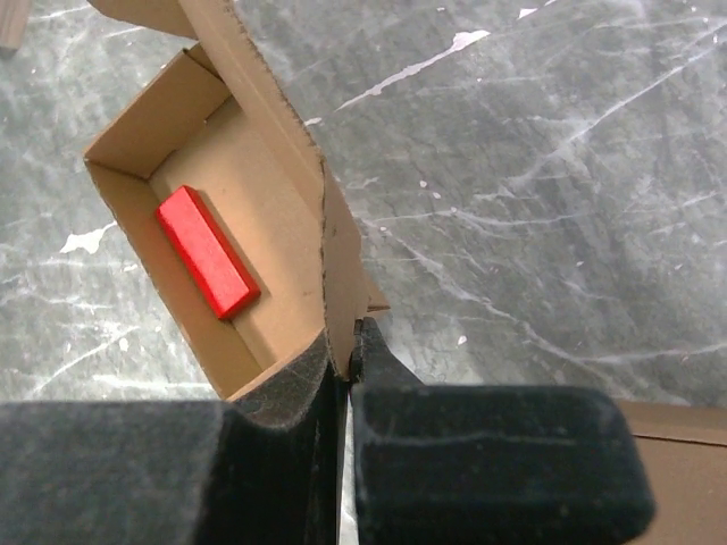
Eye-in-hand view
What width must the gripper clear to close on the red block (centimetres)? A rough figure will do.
3 centimeters
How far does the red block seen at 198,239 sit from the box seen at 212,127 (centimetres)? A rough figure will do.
8 centimeters
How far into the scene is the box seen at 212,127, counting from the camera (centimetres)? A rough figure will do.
30 centimeters
